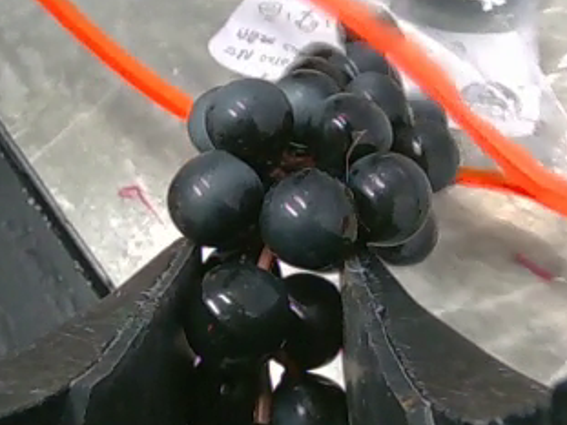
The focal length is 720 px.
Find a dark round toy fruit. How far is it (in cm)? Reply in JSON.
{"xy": [214, 192], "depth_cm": 13.6}
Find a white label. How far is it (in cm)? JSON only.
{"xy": [270, 26], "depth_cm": 32.2}
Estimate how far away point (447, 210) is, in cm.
27.3
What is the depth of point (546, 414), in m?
0.04
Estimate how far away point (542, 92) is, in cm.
27.7
